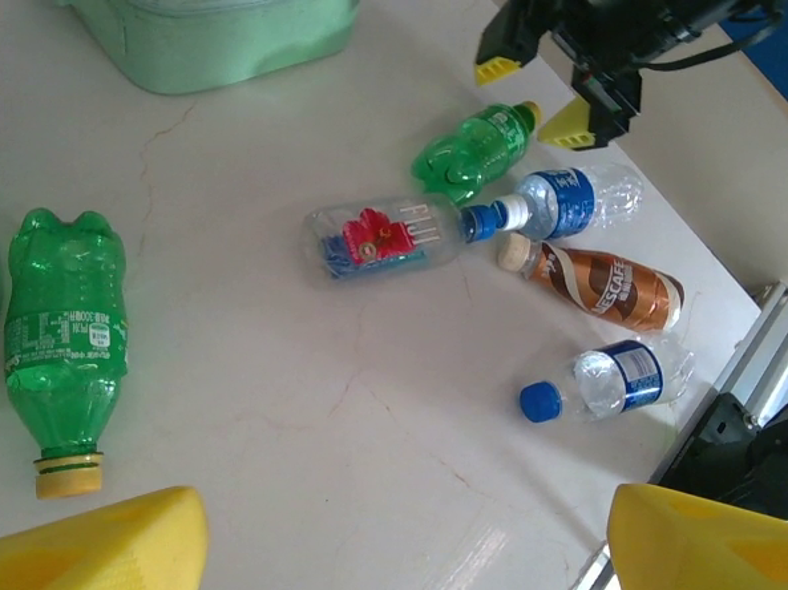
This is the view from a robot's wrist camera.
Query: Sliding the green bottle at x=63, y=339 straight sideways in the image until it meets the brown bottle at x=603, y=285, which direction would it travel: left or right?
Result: right
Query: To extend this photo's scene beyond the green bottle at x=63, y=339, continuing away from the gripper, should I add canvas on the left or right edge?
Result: left
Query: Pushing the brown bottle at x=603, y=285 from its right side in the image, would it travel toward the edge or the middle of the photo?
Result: the middle
